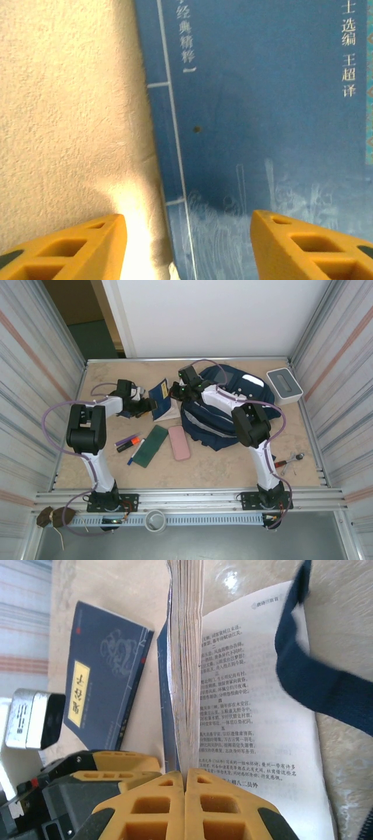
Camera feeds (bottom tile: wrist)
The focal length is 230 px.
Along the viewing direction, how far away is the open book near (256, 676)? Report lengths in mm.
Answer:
Approx. 165 millimeters.
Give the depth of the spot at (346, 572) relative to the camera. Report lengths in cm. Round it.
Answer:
Approx. 13 centimeters.
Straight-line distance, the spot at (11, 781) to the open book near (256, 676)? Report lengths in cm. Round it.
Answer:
Approx. 19 centimeters.
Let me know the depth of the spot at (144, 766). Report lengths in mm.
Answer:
Approx. 226 millimeters.
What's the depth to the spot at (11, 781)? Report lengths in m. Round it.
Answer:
Approx. 0.16 meters.
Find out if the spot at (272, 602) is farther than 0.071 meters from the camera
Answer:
Yep.
